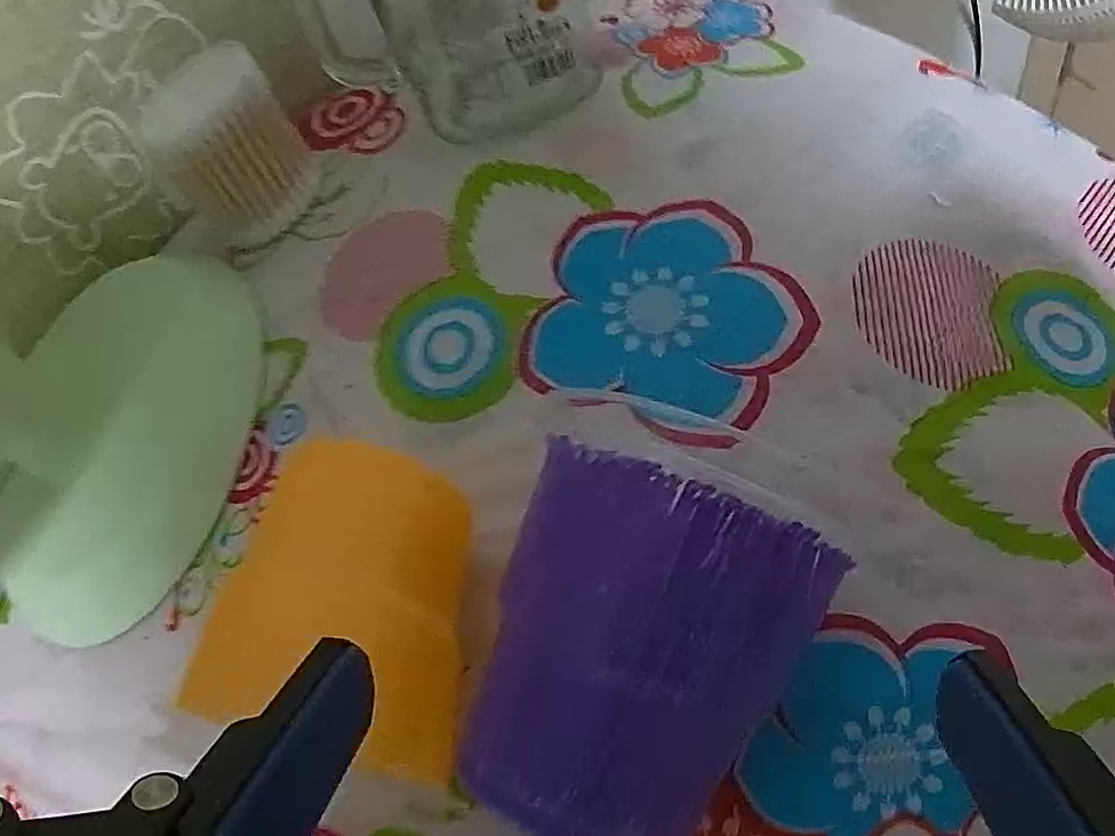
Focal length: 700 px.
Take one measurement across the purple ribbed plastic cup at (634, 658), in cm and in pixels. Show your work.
Real size ≈ 5.6 cm
Edge pixels: (499, 617), (776, 703)
Size in the image = √((776 - 499)² + (703 - 617)²) = 290 px
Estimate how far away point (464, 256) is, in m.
0.236
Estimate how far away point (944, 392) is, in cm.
18.9
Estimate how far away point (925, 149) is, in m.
0.229
